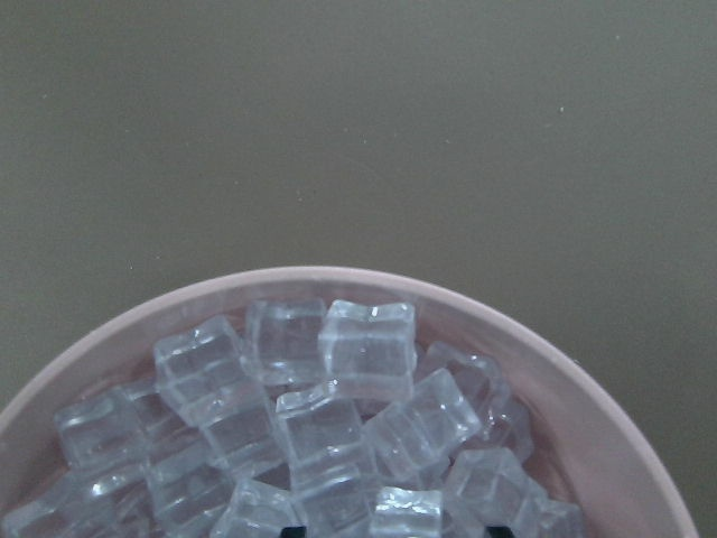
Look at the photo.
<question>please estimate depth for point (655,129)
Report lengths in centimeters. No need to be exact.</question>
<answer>Estimated at 23 centimeters.</answer>
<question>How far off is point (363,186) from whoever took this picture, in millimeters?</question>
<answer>Around 229 millimeters.</answer>
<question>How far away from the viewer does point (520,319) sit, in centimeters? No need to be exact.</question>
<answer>Its depth is about 22 centimeters.</answer>
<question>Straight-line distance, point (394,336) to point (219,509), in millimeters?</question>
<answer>It comes to 83 millimeters.</answer>
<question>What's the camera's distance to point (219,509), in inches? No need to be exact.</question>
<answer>I'd estimate 6 inches.</answer>
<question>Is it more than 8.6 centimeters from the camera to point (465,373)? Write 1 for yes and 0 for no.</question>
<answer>1</answer>
